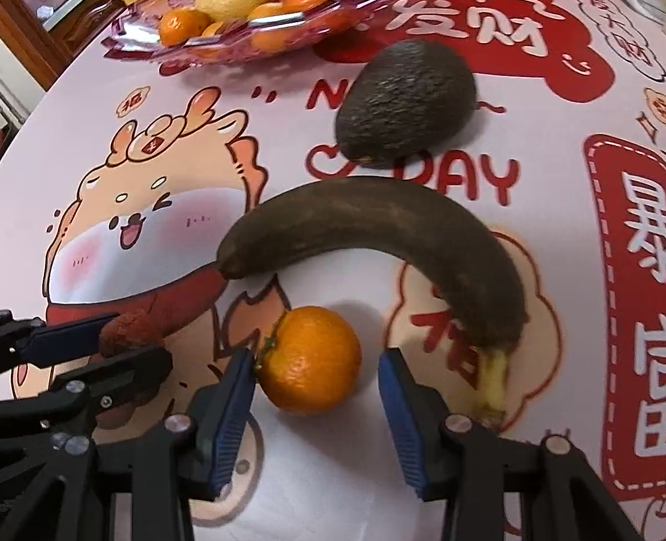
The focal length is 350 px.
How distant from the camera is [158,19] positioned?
23.0cm

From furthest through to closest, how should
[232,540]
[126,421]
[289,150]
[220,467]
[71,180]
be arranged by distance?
[71,180], [289,150], [126,421], [232,540], [220,467]

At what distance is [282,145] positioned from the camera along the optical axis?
193 mm

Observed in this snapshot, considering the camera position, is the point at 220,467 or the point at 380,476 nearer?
the point at 220,467

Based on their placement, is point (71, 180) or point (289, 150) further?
point (71, 180)

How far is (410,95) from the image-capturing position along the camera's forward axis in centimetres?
13.7

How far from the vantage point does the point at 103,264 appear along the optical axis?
0.601 ft

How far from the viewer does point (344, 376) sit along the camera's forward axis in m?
0.111

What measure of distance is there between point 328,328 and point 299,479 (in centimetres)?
6.9

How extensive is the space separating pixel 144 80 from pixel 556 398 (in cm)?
39.3

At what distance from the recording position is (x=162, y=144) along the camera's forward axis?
215 millimetres

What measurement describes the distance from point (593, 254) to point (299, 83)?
208 mm

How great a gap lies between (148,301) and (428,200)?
14.8cm

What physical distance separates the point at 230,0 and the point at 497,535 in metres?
0.320

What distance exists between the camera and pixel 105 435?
0.466ft

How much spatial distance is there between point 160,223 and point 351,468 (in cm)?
16.5

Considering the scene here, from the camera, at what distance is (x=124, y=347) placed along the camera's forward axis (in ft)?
0.426

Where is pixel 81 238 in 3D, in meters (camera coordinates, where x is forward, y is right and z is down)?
(0.196, -0.174, -0.022)

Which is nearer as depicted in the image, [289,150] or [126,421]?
[126,421]

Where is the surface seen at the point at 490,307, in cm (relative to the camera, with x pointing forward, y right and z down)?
(11.8, 5.7, 1.4)

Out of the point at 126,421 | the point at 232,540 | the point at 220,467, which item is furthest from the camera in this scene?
the point at 126,421

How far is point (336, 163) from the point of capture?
181 mm

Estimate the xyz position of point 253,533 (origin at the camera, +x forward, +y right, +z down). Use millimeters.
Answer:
(116, -33, 114)
